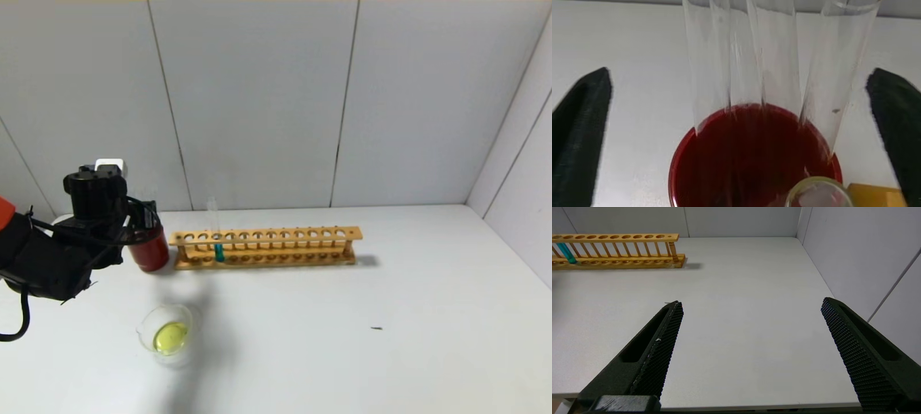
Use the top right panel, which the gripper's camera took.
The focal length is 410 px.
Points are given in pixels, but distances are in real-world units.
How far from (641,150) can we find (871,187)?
0.537 feet

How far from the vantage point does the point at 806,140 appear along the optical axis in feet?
0.686

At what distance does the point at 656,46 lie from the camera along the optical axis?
0.359m

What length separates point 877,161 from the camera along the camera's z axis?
0.292 meters

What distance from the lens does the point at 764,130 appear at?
0.722ft

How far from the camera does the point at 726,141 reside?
0.223 m

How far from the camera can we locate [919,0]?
0.339 meters

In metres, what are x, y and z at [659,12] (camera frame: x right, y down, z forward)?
(-0.074, -0.087, 0.381)

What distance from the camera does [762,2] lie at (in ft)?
1.130

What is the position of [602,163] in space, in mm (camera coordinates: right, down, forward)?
(-102, 45, 303)

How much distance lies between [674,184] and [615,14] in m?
0.242

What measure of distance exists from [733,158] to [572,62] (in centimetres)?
20.5

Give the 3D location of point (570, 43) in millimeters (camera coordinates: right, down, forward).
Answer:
(-156, -57, 369)

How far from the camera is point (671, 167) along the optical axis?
0.201 meters

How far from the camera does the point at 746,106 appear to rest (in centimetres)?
21.7
